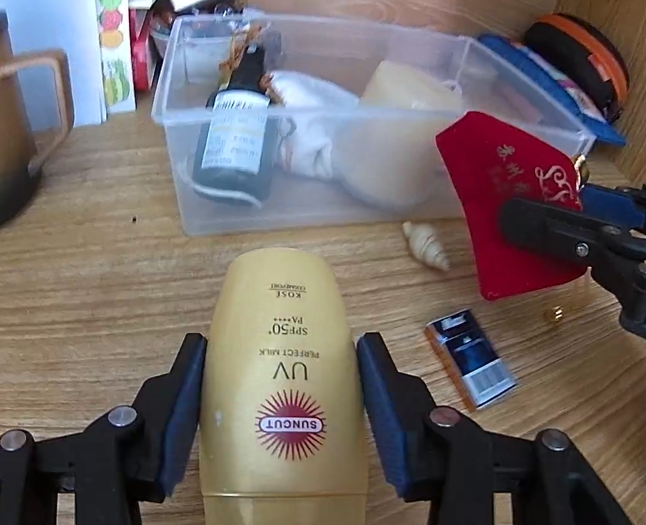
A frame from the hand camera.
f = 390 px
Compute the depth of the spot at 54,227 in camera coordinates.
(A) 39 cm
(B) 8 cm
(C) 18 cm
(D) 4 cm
(C)

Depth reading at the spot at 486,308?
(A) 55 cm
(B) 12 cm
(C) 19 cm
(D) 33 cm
(C)

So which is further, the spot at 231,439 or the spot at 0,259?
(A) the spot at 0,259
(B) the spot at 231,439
(A)

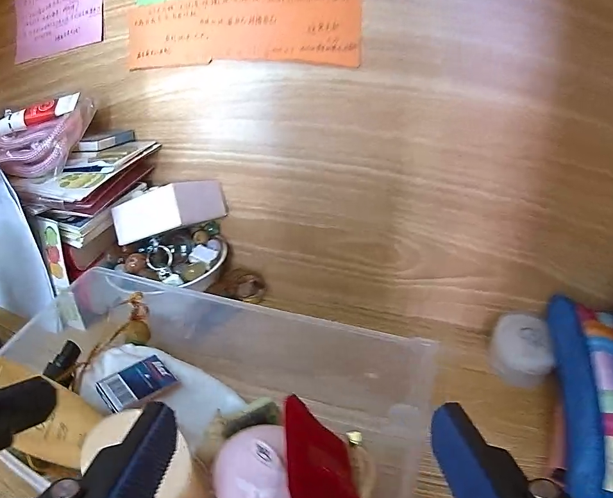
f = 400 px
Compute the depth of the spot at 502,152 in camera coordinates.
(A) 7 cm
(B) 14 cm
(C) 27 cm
(C)

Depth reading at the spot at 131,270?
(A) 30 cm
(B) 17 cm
(A)

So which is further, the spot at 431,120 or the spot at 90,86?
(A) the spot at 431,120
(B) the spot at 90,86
(B)

